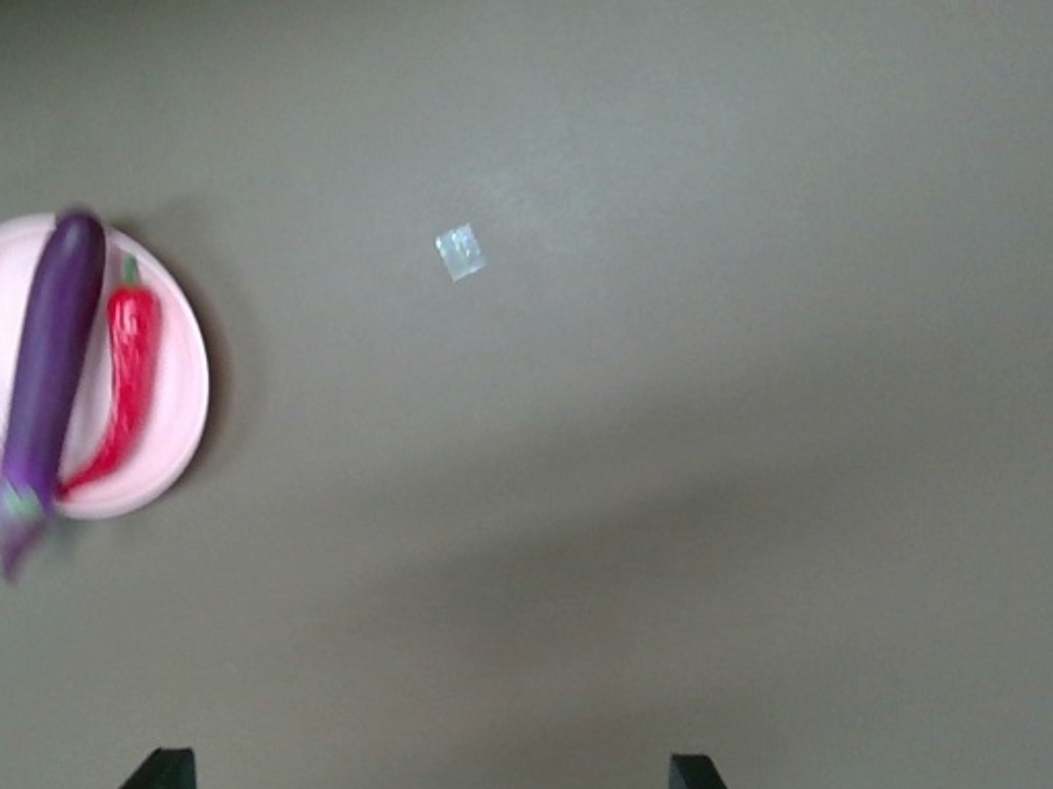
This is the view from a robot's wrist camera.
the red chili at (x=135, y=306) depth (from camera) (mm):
524
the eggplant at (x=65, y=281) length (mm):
251
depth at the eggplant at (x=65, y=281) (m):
0.49
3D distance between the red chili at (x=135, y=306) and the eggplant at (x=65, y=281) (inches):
2
